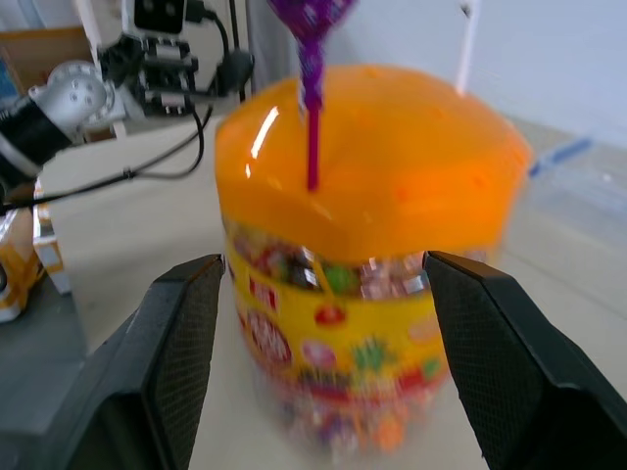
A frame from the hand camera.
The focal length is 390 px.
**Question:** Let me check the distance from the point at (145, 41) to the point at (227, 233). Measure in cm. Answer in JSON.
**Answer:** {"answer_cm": 20.6}

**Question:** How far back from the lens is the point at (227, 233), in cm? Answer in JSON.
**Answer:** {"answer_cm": 17.0}

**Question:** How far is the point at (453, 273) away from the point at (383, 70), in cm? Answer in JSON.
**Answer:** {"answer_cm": 13.4}

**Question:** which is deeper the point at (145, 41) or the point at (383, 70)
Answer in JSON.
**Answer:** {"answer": "point at (145, 41)"}

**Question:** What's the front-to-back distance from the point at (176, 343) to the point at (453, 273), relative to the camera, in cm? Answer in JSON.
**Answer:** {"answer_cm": 2.1}

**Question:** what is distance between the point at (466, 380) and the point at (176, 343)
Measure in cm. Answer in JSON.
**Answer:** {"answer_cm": 5.9}

